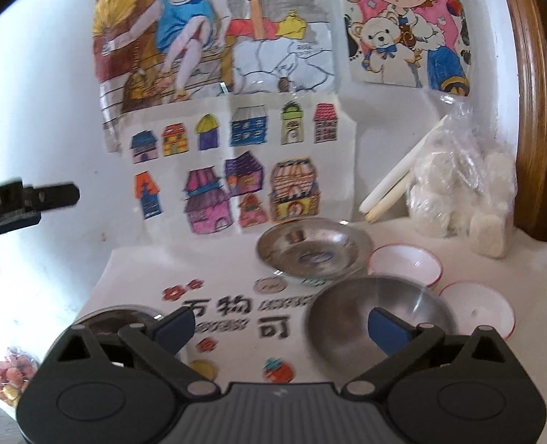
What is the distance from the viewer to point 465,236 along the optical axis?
0.34 meters

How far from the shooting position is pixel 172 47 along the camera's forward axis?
323 mm

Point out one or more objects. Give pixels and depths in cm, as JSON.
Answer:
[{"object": "small steel plate", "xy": [315, 251], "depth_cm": 38.2}, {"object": "deep steel bowl", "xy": [351, 319], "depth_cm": 22.2}, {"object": "large steel plate", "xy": [113, 315], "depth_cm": 23.7}]

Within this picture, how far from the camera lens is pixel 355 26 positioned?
0.32 meters

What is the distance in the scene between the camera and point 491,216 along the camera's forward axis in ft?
0.92

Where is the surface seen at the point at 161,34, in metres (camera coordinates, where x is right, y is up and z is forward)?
(-0.169, 0.286, 0.310)

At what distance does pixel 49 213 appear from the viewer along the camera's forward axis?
16.17 inches

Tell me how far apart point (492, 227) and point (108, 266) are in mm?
590

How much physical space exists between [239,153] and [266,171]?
0.05 meters

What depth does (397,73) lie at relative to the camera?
35.6cm

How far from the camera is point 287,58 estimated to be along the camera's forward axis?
34.6cm

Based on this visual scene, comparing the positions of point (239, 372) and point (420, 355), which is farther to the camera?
point (239, 372)

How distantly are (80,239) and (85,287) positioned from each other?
4.88 inches

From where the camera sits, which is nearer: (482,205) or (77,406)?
(77,406)

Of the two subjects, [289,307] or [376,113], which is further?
[376,113]

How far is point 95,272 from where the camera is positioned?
1.549 feet

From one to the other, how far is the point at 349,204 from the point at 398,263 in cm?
16.3

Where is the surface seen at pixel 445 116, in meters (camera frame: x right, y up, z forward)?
(0.279, 0.180, 0.356)
